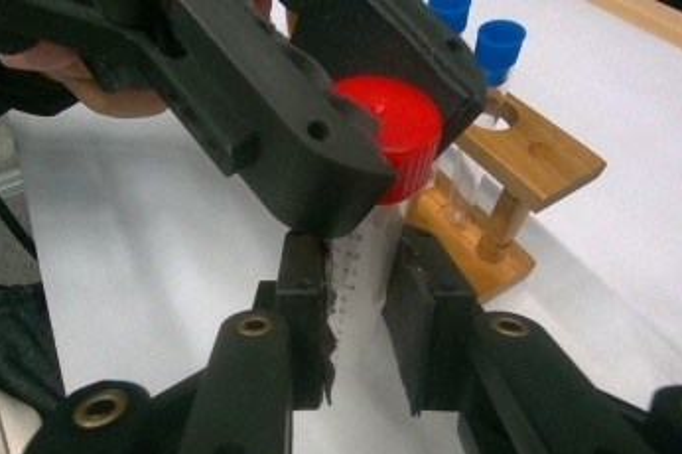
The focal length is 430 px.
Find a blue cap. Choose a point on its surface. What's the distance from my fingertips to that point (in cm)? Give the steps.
Where the fingertips would meet: at (348, 261), depth ≈ 11.2 cm
Blue cap: at (501, 34), depth ≈ 15.3 cm
Forward = object depth − fingertip depth = 15.3 − 11.2 = 4.1 cm
Right of the fingertips ≈ 5.8 cm
Down from the fingertips ≈ -7.9 cm
Straight-line distance = √(forward² + right² + down²) = √(4.1² + 5.8² + (-7.9)²) = 10.6 cm
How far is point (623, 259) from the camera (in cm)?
23.7
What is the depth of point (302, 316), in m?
0.075
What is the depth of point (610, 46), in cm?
35.7
